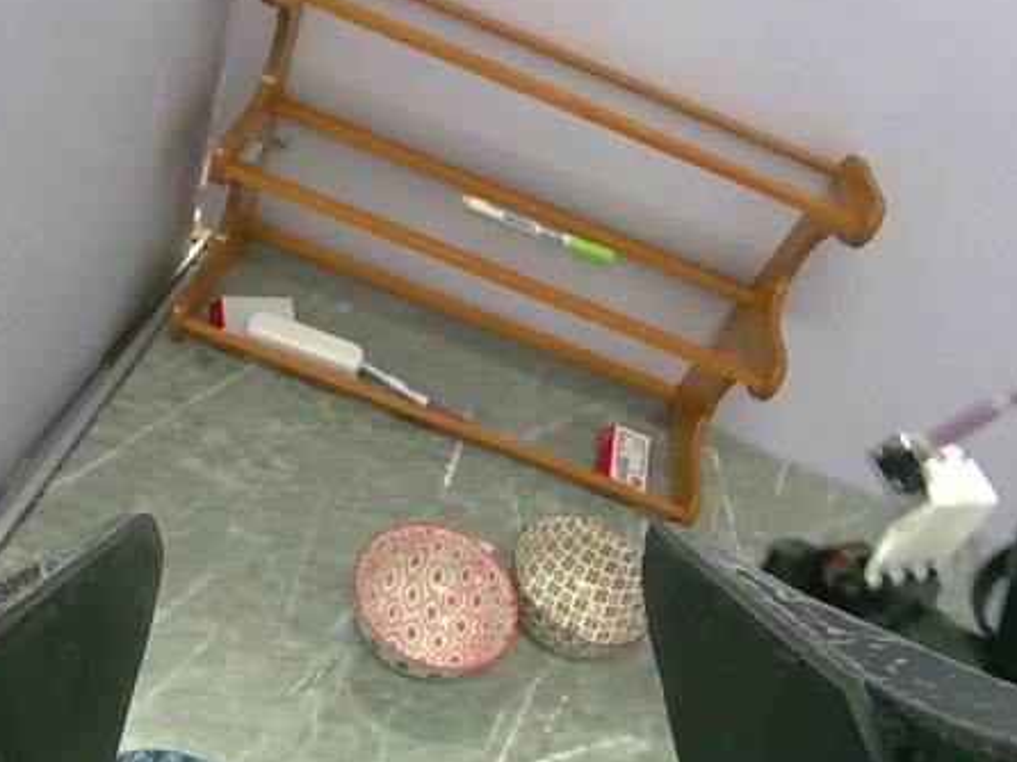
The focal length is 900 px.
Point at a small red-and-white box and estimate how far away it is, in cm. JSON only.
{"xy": [623, 457], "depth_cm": 82.2}
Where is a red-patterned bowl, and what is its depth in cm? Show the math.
Location: (436, 594)
Opposite edges: (356, 601), (516, 601)
Size in pixels = 516 - 356 = 160 px
Physical size ~ 11.2 cm
Distance = focal length * physical size / size in pixels = 900 * 11.2 / 160 = 63.0 cm
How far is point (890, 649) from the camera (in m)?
0.090
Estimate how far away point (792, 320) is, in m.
0.845
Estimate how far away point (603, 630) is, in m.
0.667
